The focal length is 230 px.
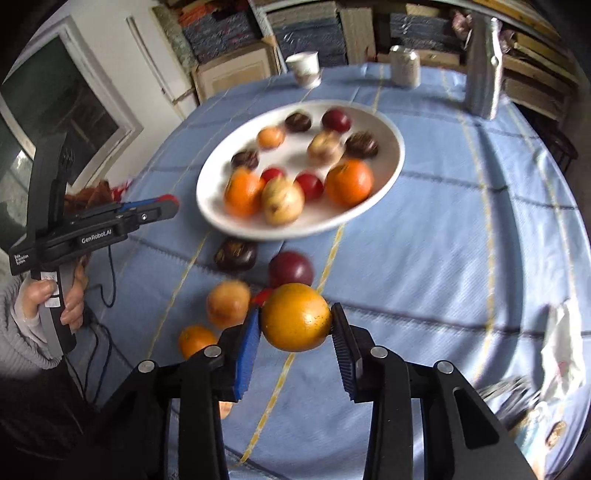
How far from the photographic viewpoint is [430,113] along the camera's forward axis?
28.3cm

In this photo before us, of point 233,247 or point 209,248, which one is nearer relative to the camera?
point 233,247

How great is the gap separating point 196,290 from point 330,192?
0.574ft

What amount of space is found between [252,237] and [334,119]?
19.5cm

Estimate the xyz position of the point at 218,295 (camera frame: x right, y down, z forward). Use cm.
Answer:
(-6.3, 3.5, 17.5)

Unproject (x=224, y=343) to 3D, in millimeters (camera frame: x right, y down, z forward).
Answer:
(-29, 37, 84)

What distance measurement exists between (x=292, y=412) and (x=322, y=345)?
0.063 metres

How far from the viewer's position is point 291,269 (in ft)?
0.582

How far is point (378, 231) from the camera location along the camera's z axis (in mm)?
208

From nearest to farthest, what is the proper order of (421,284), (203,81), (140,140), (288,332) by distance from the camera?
(288,332) < (421,284) < (140,140) < (203,81)

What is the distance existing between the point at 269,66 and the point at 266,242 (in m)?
1.310

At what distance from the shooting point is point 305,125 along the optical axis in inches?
11.72

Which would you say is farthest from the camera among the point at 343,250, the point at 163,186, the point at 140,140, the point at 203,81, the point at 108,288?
the point at 203,81

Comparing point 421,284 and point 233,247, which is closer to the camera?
point 421,284

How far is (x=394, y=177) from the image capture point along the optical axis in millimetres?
189

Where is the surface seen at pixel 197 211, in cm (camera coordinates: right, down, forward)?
(-14.1, -5.8, 29.9)

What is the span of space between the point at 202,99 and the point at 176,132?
43.68 inches

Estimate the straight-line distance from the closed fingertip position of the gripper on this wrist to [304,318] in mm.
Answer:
27

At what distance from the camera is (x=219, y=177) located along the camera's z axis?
293 millimetres

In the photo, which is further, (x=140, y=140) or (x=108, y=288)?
(x=140, y=140)

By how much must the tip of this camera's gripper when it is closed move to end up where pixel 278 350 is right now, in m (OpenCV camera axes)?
(-0.016, 0.047, 0.049)

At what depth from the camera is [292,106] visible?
31.1 cm

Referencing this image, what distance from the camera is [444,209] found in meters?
0.197

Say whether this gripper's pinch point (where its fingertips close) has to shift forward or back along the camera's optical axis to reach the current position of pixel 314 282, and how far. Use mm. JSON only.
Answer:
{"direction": "forward", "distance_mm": 72}

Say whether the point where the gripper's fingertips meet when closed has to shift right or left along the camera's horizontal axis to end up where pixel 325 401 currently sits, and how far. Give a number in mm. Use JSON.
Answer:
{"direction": "right", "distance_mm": 21}

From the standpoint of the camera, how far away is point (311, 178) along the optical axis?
0.216 metres

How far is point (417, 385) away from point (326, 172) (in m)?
0.236
